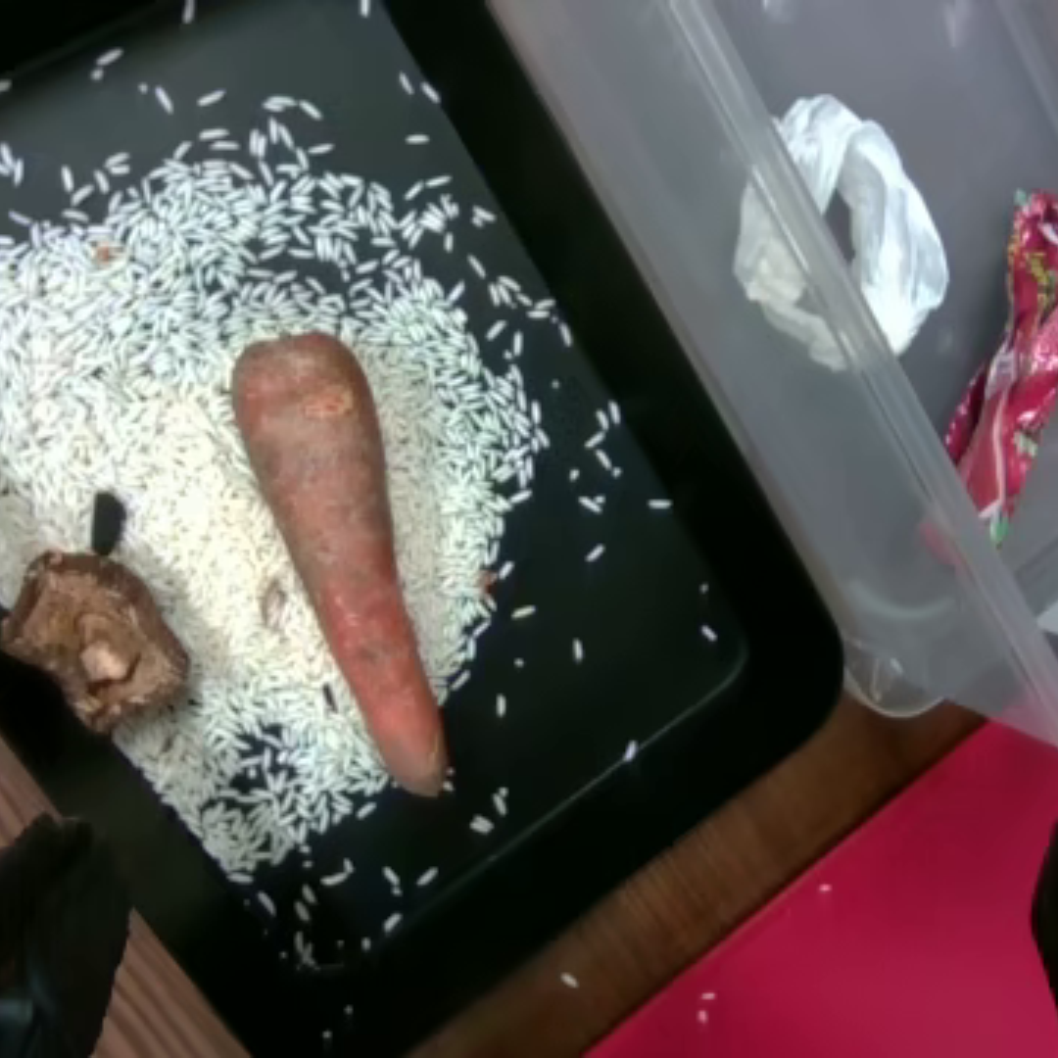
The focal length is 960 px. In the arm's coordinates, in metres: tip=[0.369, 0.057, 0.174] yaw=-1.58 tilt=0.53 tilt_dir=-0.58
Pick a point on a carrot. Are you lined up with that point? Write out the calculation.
Carrot: pixel (301, 386)
Going straight down, the gripper lands at: (389, 652)
Error right in the picture ≈ -0.023 m
Error up in the picture ≈ 0.067 m
Picture right, in the arm's axes = (cos(yaw), sin(yaw)) = (cos(-1.58), sin(-1.58)) = (-0.009, -1.000)
Picture up, in the arm's axes = (-sin(yaw), cos(yaw)) = (1.000, -0.009)
Move = error right × picture right + error up × picture up = -0.023 × (-0.009, -1.000) + 0.067 × (1.000, -0.009) = (0.067, 0.022) m
New position = tip + move = (0.369, 0.057) + (0.067, 0.022) = (0.436, 0.079) m
Length of the move = √(0.067² + 0.022²) = 0.071 m
Lined up (within 0.02 m)? 0.071 ≥ 0.02, so no
